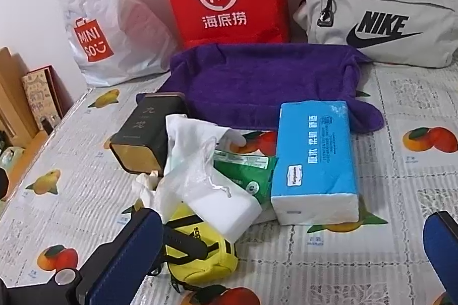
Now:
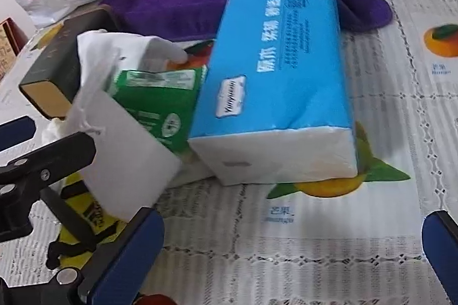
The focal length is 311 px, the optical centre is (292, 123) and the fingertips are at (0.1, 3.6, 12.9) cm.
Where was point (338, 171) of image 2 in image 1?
[348, 218]
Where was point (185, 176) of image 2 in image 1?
[259, 219]
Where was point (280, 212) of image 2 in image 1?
[315, 240]
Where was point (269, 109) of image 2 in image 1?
[315, 183]
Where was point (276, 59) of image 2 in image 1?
[318, 156]
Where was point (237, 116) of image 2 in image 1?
[299, 186]
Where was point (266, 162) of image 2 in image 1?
[309, 212]
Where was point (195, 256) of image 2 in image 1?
[265, 264]
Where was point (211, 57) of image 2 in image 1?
[277, 150]
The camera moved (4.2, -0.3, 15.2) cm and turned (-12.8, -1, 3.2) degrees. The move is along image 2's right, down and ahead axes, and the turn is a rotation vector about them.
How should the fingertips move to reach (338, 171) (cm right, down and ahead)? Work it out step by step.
Match in image 1: (348, 218)
Lens distortion: too large to triangulate
Depth ≈ 18.2 cm
Right of the camera = (x − centre x) × depth / focal length = (338 − 292) × 18.2 / 311 = 2.7 cm
Down from the camera = (y − centre y) × depth / focal length = (171 − 123) × 18.2 / 311 = 2.8 cm
From the fingertips = (right, down, depth) − fingertips = (2.7, 2.8, 18.2) − (0.1, 3.6, 12.9) = (2.6, -0.8, 5.3) cm
Is that point where the fingertips would close? no
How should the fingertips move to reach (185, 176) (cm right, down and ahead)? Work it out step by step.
Match in image 1: (259, 219)
Lens distortion: small
Without the rotation = (259, 219) rotated by (12.8, 1, -3.2) degrees = (269, 148)
Parallax in x = 269 − 185 = 84 px
Pixels from centre = 269 − 292 = -23 px
Depth = (focal length × move right − pixels from centre × move ahead) / parallax = (311 × 4.2 − (-23) × 15.2) / 84 = (1306.2 − (-349.6)) / 84 = 1655.8 / 84 = 19.7 cm
Right of the camera ≈ -7.2 cm
Down from the camera ≈ 3.5 cm
From the fingertips = (right, down, depth) − fingertips = (-7.2, 3.5, 19.7) − (0.1, 3.6, 12.9) = (-7.3, -0.1, 6.8) cm
Is that point where the fingertips would close? no
